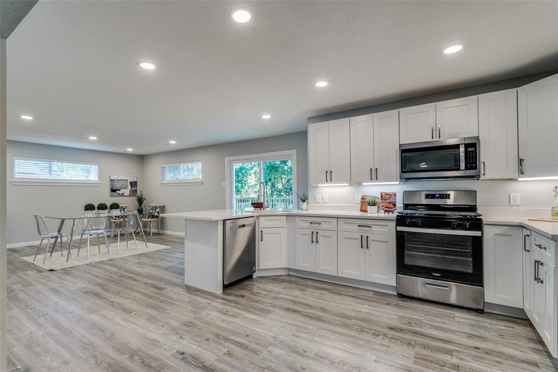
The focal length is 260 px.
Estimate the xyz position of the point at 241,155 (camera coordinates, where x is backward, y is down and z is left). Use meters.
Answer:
(-6.38, -0.75, 0.91)

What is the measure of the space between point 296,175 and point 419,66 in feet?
10.5

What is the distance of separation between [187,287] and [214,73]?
2669 millimetres

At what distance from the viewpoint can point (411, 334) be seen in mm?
2248

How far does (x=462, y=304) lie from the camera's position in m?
2.70

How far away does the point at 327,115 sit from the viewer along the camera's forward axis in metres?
4.14

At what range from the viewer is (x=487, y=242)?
262 cm

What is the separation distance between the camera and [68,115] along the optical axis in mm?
4137

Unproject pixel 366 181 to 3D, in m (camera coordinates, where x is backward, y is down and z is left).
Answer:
(-3.58, -0.06, -1.20)

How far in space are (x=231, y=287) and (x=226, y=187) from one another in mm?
3550

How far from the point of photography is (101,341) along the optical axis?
7.22ft

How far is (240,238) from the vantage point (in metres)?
3.51

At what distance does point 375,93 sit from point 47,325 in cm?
429

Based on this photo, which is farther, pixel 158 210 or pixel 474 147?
pixel 158 210

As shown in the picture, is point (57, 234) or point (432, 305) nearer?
point (432, 305)

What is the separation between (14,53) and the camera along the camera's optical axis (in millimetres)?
2270

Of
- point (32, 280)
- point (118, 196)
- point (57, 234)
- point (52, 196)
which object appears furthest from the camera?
point (118, 196)

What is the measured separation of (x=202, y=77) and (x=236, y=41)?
845 millimetres

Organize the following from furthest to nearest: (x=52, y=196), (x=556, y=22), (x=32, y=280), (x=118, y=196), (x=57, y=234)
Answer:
1. (x=118, y=196)
2. (x=52, y=196)
3. (x=57, y=234)
4. (x=32, y=280)
5. (x=556, y=22)

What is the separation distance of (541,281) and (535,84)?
186 centimetres

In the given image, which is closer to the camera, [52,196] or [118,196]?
[52,196]

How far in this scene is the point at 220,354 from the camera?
2.00 m

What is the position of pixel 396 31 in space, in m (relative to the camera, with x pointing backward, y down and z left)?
(-2.03, -1.20, -0.91)
